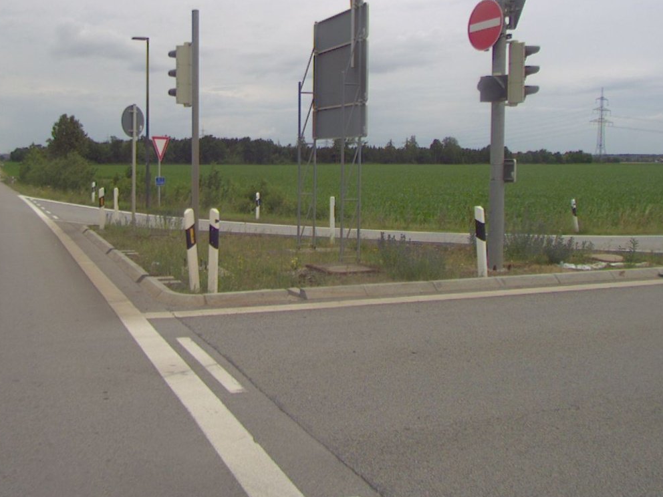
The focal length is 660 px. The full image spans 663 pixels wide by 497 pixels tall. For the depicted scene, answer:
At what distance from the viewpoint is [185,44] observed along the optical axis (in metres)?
9.93

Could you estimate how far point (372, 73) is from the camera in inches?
473

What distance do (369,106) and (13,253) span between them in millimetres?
6722

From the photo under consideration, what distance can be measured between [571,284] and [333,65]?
238 inches

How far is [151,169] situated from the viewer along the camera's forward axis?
33.4 meters

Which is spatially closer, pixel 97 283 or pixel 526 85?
pixel 97 283

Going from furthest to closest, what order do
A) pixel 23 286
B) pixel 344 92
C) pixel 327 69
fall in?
1. pixel 327 69
2. pixel 344 92
3. pixel 23 286

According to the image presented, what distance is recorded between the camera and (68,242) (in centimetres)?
1286

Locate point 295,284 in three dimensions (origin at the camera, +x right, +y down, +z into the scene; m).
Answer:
(-0.47, 0.44, 8.46)

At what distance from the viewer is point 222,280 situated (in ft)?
29.5

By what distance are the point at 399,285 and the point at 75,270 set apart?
14.8 ft

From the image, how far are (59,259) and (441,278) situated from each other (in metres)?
5.94

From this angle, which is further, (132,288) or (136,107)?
(136,107)

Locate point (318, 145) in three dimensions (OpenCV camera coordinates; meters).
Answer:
(-0.28, -2.03, 13.63)

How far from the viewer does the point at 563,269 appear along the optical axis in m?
10.5

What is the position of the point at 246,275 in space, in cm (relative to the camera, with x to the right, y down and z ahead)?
(-119, 37, 929)

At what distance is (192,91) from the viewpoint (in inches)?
395

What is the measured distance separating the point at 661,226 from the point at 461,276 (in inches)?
580

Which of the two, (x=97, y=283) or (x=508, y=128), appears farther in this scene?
(x=508, y=128)

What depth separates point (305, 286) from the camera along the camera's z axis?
8.24 metres

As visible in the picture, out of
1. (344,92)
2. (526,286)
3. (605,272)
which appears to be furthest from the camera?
(344,92)

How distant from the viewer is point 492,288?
9.12 metres

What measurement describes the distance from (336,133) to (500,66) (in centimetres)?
353
